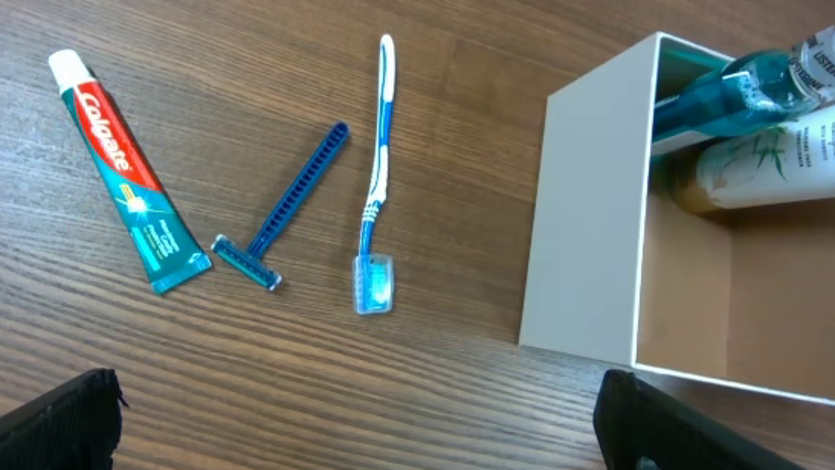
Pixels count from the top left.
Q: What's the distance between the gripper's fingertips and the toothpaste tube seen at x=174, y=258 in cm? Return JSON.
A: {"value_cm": 21.5}
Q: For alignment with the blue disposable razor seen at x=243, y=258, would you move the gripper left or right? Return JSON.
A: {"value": "left"}
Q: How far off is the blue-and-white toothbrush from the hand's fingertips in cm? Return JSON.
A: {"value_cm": 21.7}
